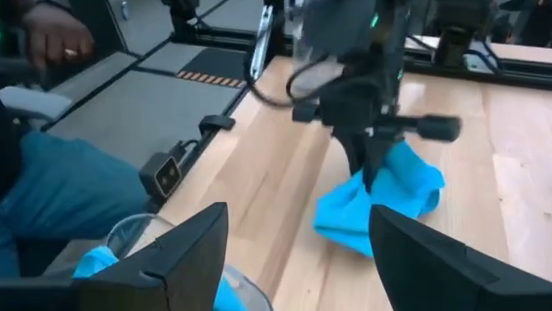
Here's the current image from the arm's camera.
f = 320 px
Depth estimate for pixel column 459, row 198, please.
Estimated at 41.3 cm.

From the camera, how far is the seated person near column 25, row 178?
Looks like 71.8 cm.

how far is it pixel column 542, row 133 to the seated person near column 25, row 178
About 102.4 cm, straight-line.

